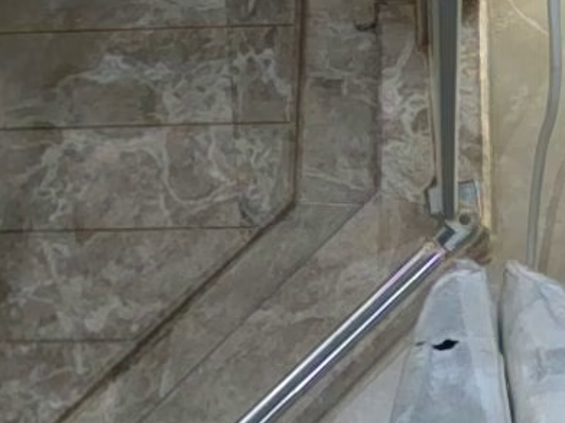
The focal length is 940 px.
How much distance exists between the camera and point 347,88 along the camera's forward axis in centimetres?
69.5

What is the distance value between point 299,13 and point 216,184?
0.146 meters

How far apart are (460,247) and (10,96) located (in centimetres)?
34.7

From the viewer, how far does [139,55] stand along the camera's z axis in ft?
2.391

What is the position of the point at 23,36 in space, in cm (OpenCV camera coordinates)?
(-18.6, -12.4, 74.9)

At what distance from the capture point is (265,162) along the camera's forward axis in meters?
0.682

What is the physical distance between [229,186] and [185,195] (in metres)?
0.031

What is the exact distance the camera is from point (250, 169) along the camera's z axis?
2.233 feet

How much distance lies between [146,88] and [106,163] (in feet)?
0.210

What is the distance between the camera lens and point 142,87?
718 millimetres

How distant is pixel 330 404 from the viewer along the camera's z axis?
614 millimetres

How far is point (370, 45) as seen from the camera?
2.310ft

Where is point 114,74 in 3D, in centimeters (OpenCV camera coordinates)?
(-11.8, -9.6, 72.5)

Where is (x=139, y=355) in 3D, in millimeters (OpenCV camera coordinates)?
(-94, 98, 639)

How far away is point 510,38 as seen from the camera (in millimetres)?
706

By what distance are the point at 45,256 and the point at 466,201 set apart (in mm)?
290

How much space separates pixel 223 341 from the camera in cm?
63.1
